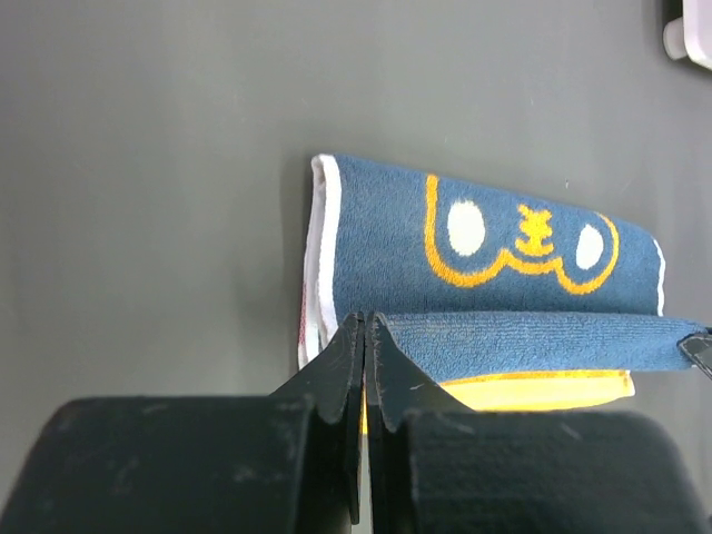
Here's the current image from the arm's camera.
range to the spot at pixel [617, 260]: 281 millimeters
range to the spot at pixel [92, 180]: 157 millimeters
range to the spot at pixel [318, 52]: 201 millimeters
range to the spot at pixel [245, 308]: 184 millimeters
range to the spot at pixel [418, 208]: 200 millimeters
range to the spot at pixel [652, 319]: 259 millimeters
